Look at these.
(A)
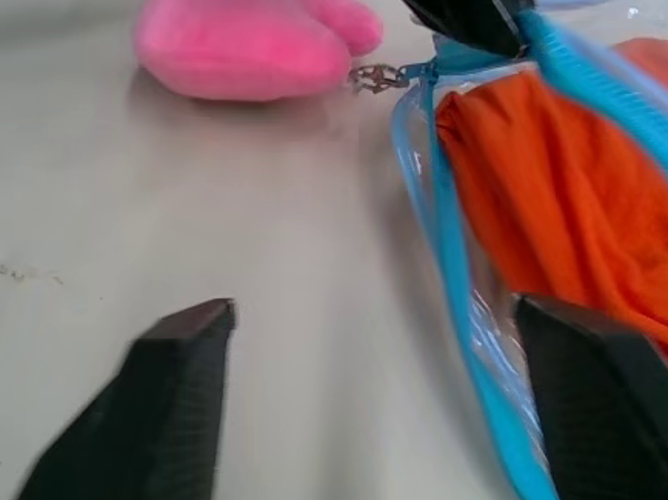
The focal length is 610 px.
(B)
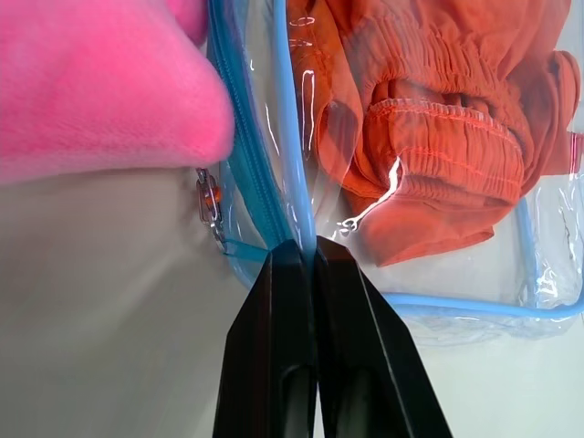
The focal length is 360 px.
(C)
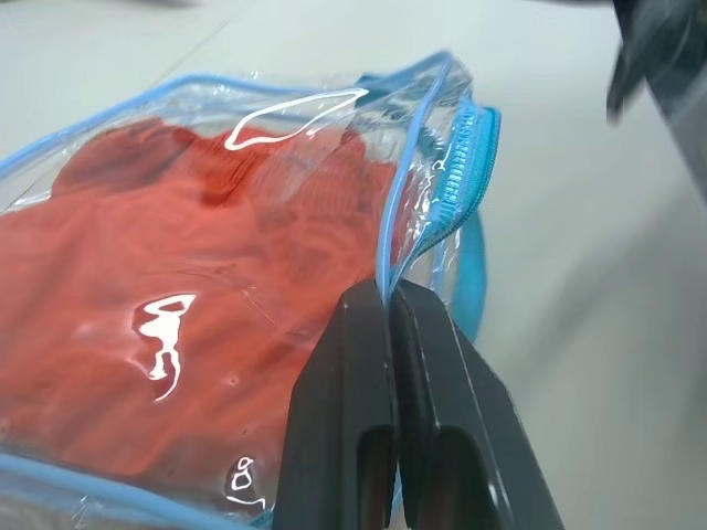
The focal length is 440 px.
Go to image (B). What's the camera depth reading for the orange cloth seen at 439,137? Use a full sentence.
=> Seen from the camera, the orange cloth seen at 439,137 lies at a depth of 126 mm.
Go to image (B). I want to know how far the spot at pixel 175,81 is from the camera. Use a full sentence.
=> By my estimate, the spot at pixel 175,81 is 77 mm from the camera.
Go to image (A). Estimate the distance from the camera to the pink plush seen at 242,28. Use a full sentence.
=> From where the picture was taken, the pink plush seen at 242,28 is about 237 mm away.
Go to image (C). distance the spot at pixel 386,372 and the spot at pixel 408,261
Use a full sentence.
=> The Euclidean distance from the spot at pixel 386,372 to the spot at pixel 408,261 measures 34 mm.
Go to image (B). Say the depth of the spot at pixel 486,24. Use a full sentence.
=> The spot at pixel 486,24 is at a depth of 144 mm.
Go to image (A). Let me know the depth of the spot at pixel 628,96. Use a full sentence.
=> By my estimate, the spot at pixel 628,96 is 139 mm from the camera.
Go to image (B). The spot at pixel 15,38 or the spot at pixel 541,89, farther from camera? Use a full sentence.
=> Ranking the spot at pixel 15,38 and the spot at pixel 541,89 by depth, the farther comes out as the spot at pixel 541,89.
